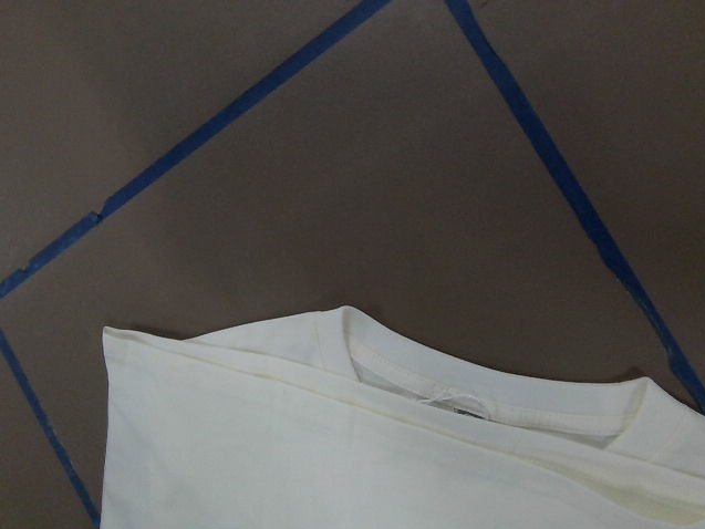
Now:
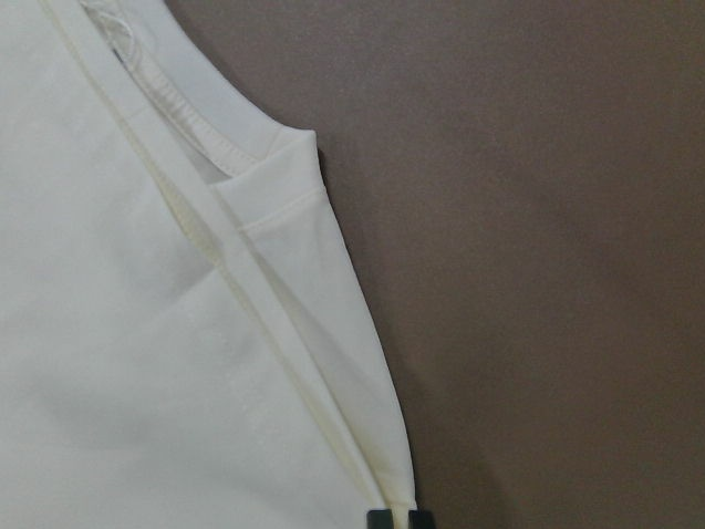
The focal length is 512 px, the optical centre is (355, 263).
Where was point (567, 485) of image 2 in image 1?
out of view
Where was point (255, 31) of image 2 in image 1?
[300, 272]
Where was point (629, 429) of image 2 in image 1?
out of view
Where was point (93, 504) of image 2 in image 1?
out of view
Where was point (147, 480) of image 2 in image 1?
out of view
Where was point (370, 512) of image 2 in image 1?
out of view
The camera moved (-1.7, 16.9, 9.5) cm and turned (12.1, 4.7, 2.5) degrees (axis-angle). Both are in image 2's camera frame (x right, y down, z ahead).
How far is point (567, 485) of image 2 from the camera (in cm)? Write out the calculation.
Match in image 1: out of view, so can't triangulate
Estimated depth ≈ 17.2 cm
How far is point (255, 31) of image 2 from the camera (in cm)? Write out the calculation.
Match in image 1: (300, 272)
Lens distortion: small
With the camera's turn undone = (300, 272) rotated by (-12.1, -4.7, -2.5) degrees = (258, 387)
Disparity in y = 387 - 31 = 356 px
Pixels from centre = 387 - 263 = 124 px
Depth = (focal length * move down - pixels from centre * move ahead) / disparity = (512 * 16.9 - 124 * 9.5) / 356 = (8652.8 - 1178) / 356 = 7474.8 / 356 = 21.0 cm
